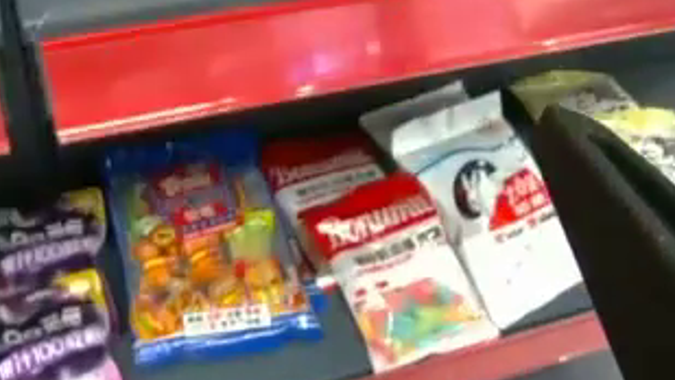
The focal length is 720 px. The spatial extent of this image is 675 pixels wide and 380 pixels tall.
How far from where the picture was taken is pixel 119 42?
0.25m

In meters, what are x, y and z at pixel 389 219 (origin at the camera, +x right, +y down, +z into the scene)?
(0.047, 0.028, 0.692)

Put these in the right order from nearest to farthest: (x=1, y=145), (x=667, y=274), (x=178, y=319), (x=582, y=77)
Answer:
(x=667, y=274)
(x=1, y=145)
(x=178, y=319)
(x=582, y=77)

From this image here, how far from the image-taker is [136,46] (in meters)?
0.25

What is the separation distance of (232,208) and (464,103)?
0.28 meters

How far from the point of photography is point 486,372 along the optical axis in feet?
2.30

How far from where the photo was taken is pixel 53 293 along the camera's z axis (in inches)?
24.12

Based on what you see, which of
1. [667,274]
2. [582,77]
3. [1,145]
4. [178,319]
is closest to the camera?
[667,274]

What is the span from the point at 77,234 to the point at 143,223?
65 mm

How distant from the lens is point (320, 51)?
0.942 ft

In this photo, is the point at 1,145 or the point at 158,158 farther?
the point at 158,158

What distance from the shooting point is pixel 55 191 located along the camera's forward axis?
2.280ft

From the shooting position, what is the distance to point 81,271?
2.061 feet

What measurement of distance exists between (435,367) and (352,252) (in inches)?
4.86

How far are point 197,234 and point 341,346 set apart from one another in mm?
162

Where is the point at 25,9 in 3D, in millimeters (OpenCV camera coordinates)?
(-117, -68, 251)

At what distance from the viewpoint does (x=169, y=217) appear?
66.0 cm

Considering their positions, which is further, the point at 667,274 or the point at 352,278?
the point at 352,278

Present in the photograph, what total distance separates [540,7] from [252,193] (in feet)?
1.39

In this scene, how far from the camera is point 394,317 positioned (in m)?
0.66

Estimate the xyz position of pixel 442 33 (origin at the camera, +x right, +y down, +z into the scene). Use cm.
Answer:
(4.2, -6.5, 30.5)

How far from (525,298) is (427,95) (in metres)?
0.26

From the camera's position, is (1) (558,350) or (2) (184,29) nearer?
(2) (184,29)
